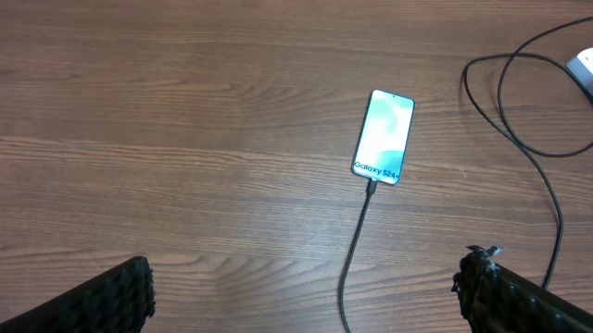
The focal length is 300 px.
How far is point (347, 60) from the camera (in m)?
0.542
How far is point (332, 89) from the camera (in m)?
0.522
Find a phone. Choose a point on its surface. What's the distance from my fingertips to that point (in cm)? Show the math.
Where the fingertips would meet: at (294, 273), depth ≈ 9.5 cm
Phone: at (377, 163), depth ≈ 47.4 cm
Ahead = object depth - fingertip depth = 47.4 - 9.5 = 37.9 cm
Right of the fingertips ≈ 12.7 cm
Down from the fingertips ≈ -4.0 cm
Distance = √(ahead² + right² + down²) = √(37.9² + 12.7² + (-4.0)²) = 40.2 cm
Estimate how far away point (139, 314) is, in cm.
8.6
